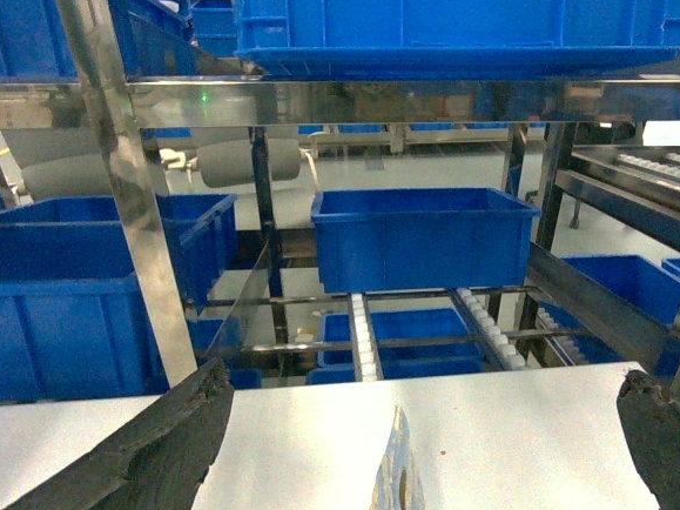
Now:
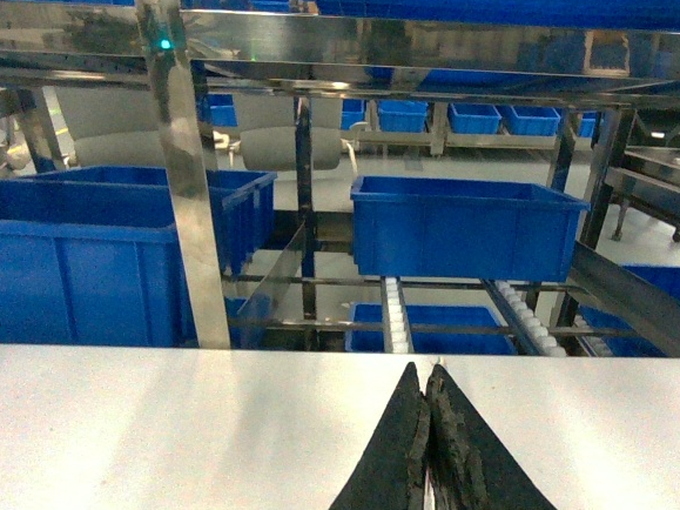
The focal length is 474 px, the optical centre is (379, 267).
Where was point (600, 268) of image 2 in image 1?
[554, 268]
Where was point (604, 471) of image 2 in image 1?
[558, 480]
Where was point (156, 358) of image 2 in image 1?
[129, 408]
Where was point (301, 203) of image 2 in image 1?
[263, 221]
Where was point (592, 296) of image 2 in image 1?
[549, 296]
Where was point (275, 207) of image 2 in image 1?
[237, 228]
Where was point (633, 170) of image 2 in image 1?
[580, 172]
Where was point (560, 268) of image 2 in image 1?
[517, 272]
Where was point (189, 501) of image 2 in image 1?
out of view
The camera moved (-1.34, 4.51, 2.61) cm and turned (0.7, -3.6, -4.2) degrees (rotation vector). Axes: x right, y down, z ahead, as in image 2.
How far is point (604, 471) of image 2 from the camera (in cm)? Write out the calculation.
Match in image 1: (558, 480)
Lens distortion: small
With the camera's turn undone = (558, 480) rotated by (-0.7, 3.6, 4.2) degrees = (577, 507)
Shift in y = 507 - 471 = 36 px
Pixels from centre = 507 - 267 = 240 px
Depth = (focal length * move down - pixels from centre * move ahead) / shift = (474 * 4.51 - 240 * 2.61) / 36 = (2137.74 - 626.4) / 36 = 1511.34 / 36 = 42.0 cm
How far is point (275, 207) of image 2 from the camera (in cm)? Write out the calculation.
Match in image 1: (237, 228)
Lens distortion: small
With the camera's turn undone = (237, 228) rotated by (-0.7, 3.6, 4.2) degrees = (272, 225)
Shift in y = 225 - 207 = 18 px
Pixels from centre = 225 - 267 = -42 px
Depth = (focal length * move down - pixels from centre * move ahead) / shift = (474 * 4.51 - (-42) * 2.61) / 18 = (2137.74 - (-109.62)) / 18 = 2247.36 / 18 = 124.9 cm
